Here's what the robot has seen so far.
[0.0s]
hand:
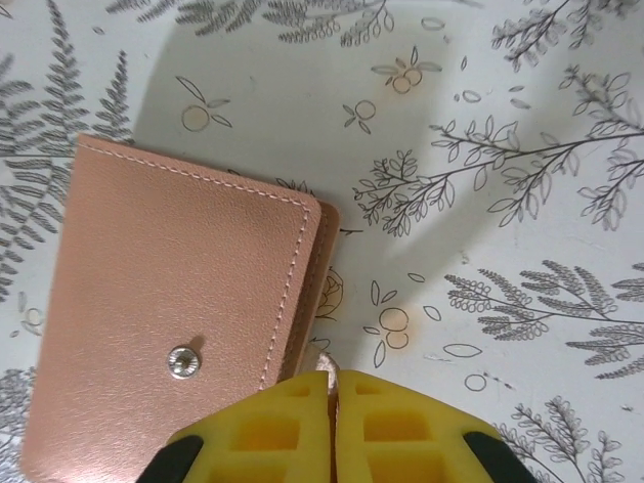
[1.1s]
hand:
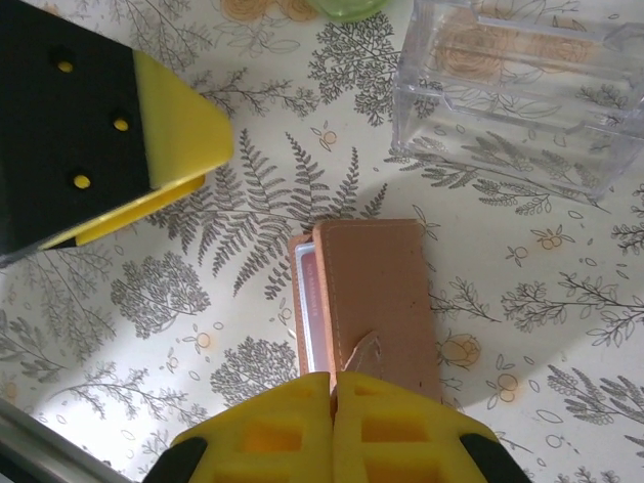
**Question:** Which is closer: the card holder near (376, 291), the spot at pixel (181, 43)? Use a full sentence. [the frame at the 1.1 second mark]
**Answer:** Out of the card holder near (376, 291) and the spot at pixel (181, 43), closest to the camera is the card holder near (376, 291).

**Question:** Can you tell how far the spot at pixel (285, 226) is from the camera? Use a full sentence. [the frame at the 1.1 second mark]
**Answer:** The distance between the lens and the spot at pixel (285, 226) is 23.6 centimetres.

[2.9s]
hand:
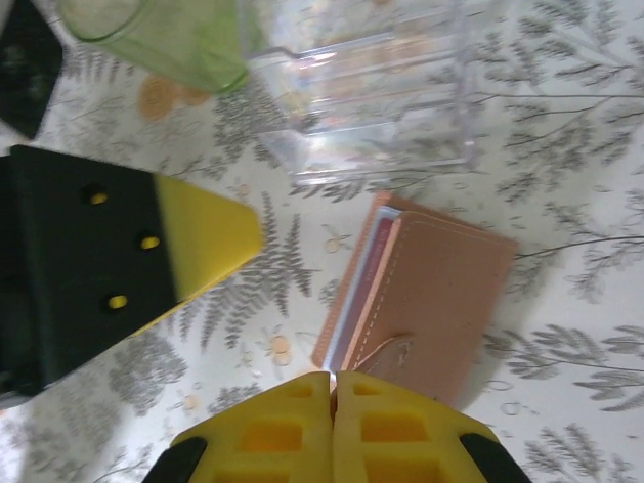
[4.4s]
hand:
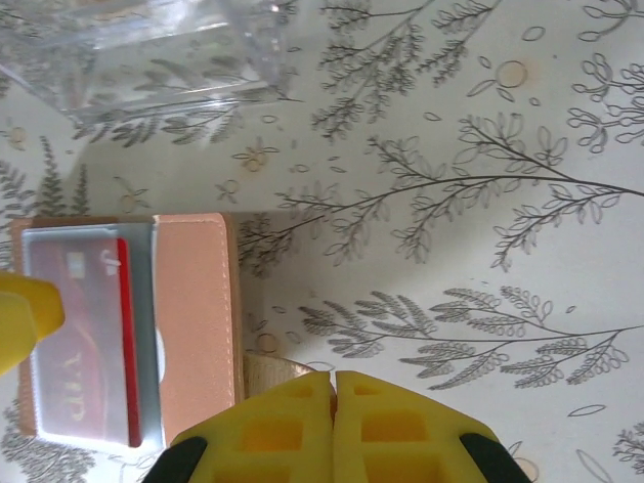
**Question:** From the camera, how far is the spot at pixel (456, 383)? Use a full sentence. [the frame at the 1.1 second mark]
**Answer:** From the lens, the spot at pixel (456, 383) is about 20.1 centimetres away.

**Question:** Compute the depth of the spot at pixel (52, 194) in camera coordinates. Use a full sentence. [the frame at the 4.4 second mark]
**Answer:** The spot at pixel (52, 194) has a depth from the camera of 19.0 centimetres.

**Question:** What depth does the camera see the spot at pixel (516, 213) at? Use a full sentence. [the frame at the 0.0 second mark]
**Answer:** As far as I can tell, the spot at pixel (516, 213) is 11.7 centimetres from the camera.

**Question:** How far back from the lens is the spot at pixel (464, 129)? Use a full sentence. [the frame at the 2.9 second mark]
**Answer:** The camera sees the spot at pixel (464, 129) at a depth of 20.1 centimetres.

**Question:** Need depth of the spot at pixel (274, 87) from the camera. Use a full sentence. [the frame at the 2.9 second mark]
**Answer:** From the lens, the spot at pixel (274, 87) is about 25.6 centimetres away.

